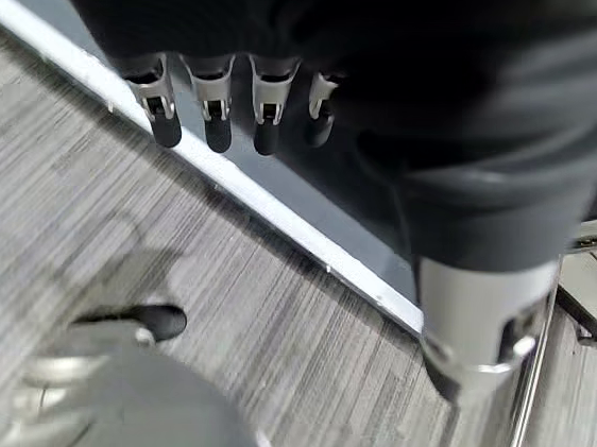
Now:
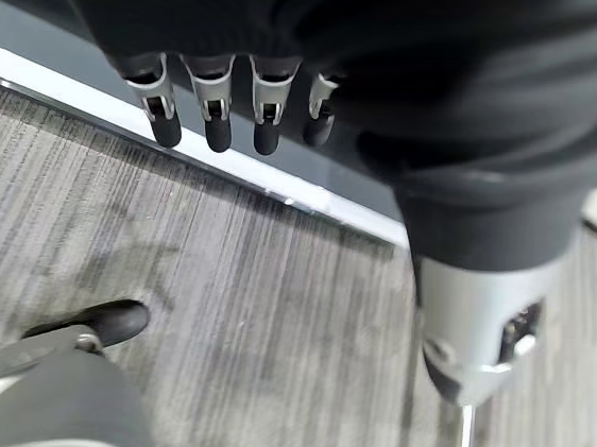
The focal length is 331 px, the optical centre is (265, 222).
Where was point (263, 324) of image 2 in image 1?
[285, 393]
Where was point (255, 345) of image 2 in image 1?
[271, 413]
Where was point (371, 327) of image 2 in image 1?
[395, 432]
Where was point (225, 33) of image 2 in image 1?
on the gripper
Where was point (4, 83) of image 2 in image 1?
[132, 118]
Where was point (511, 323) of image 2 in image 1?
on the gripper
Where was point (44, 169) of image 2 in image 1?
[134, 190]
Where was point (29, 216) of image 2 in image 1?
[109, 228]
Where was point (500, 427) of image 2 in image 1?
out of view
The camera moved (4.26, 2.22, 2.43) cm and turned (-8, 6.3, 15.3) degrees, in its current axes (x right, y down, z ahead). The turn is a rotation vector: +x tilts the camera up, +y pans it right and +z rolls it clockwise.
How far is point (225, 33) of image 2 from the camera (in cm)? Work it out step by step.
In image 1: it moves with the camera, so can't triangulate
Depth by eye ≈ 7.2 cm
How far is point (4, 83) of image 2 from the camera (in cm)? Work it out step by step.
In image 1: (132, 118)
Lens distortion: small
Corrected for the turn = (132, 118) rotated by (8, -6.3, -15.3) degrees = (47, 107)
Parallax in x = 47 − 4 = 43 px
Pixels from centre = 47 − 265 = -218 px
Depth = (focal length × move right − pixels from centre × move ahead) / parallax = (331 × 4.26 − (-218) × 2.43) / 43 = (1410.06 − (-529.74)) / 43 = 1939.8 / 43 = 45.1 cm
